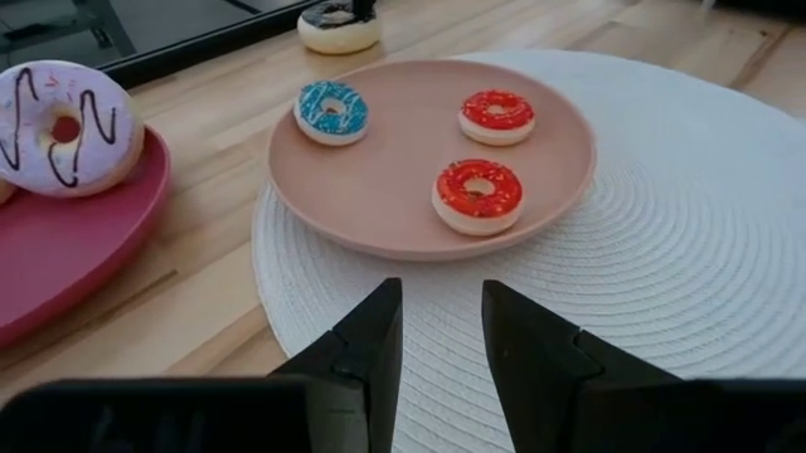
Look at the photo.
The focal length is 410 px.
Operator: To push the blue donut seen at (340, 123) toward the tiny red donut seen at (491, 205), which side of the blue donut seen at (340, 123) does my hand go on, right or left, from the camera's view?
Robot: left
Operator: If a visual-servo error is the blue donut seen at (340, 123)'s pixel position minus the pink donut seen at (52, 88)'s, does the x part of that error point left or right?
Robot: right
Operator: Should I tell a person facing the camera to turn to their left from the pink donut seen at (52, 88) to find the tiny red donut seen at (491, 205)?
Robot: yes
